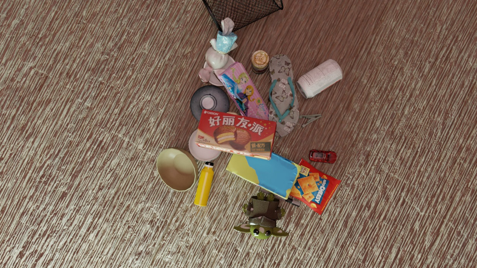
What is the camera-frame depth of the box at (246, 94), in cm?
109.8
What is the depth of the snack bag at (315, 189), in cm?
112.3
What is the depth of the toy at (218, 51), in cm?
107.2
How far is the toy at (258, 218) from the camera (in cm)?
110.9
